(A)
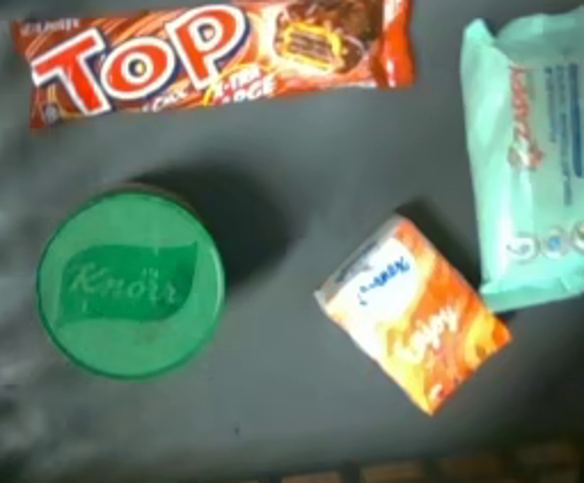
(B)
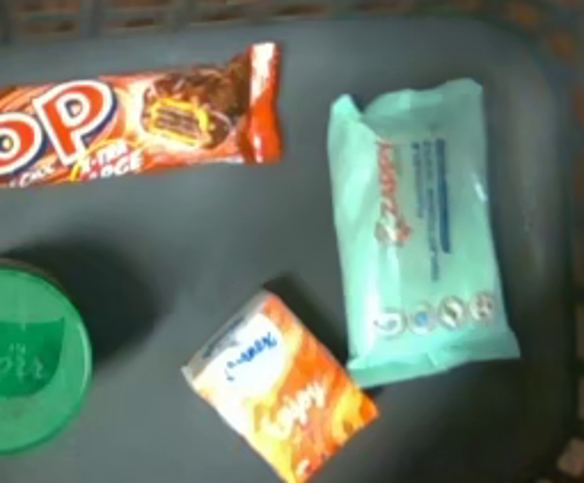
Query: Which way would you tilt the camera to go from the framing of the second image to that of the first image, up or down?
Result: Down.
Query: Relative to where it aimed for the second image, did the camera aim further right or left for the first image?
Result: Left.
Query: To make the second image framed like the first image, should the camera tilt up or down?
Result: Down.
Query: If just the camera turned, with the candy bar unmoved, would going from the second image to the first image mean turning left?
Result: Yes.
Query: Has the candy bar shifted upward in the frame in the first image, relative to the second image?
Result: Yes.
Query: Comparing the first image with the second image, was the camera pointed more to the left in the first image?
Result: Yes.
